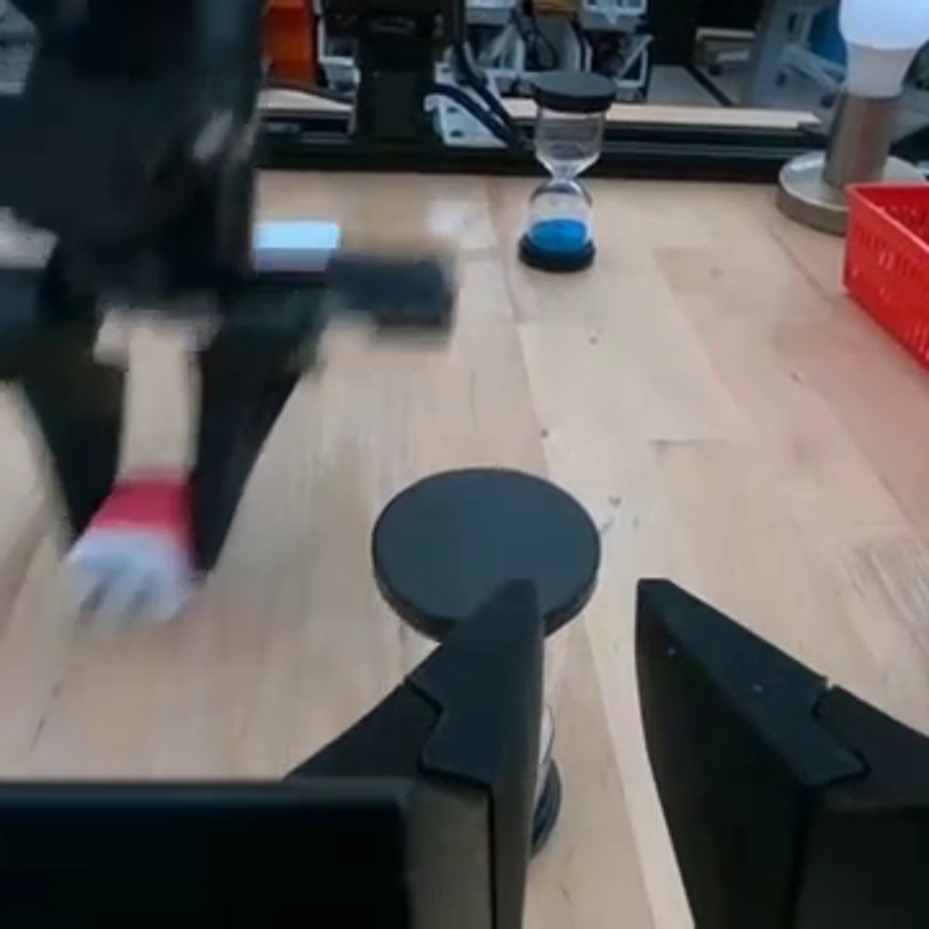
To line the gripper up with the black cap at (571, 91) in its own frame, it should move 0.02 m to the right and 0.09 m up.
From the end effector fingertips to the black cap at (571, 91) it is 0.39 m.
